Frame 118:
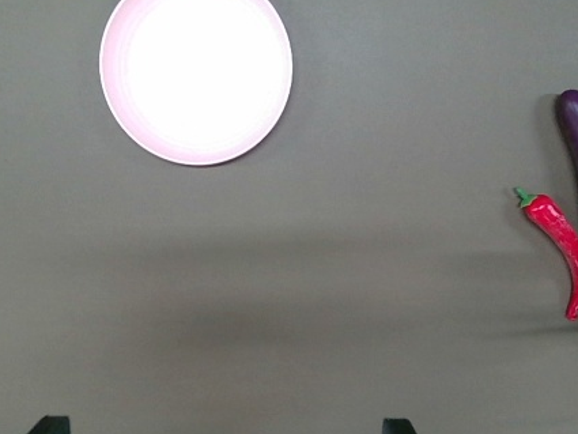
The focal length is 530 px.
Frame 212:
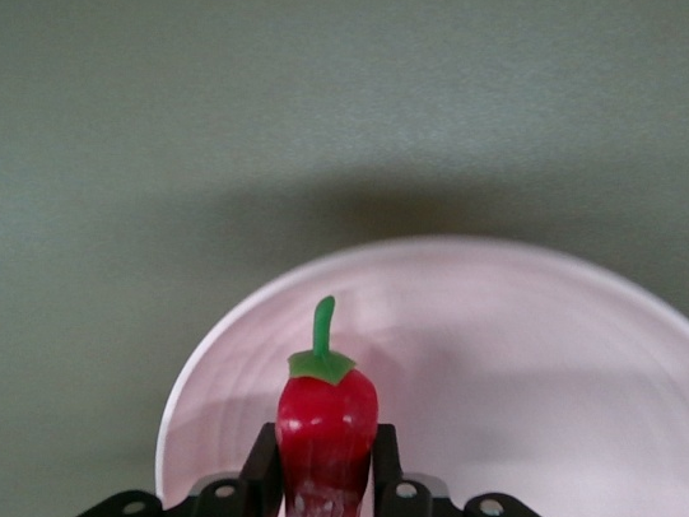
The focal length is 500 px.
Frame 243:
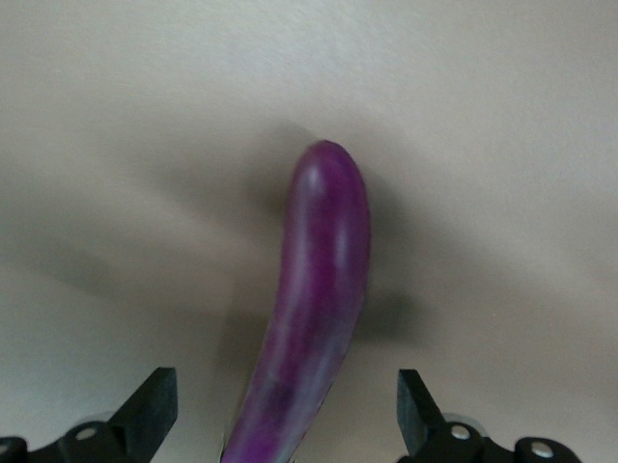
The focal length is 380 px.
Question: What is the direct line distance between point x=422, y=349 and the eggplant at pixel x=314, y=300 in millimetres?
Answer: about 91 millimeters

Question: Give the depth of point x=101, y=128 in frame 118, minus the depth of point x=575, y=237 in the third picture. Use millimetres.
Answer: 374 millimeters

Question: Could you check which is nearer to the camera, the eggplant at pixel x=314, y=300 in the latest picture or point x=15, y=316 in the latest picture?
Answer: the eggplant at pixel x=314, y=300 in the latest picture

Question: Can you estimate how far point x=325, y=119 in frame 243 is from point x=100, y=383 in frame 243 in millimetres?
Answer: about 195 millimeters

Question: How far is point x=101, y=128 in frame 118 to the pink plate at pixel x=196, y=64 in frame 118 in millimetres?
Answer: about 125 millimeters

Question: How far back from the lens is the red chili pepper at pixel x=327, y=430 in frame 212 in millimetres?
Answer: about 128 millimeters

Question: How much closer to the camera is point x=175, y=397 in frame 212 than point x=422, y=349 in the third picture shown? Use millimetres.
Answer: 51 millimeters

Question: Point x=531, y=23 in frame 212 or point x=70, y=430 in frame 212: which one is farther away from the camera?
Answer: point x=70, y=430 in frame 212

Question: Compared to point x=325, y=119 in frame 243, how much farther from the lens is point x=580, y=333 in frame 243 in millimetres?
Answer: about 44 millimeters

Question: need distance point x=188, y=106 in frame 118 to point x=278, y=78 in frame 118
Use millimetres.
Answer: about 100 millimeters

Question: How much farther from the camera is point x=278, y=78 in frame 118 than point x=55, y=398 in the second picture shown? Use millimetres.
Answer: 356 millimeters

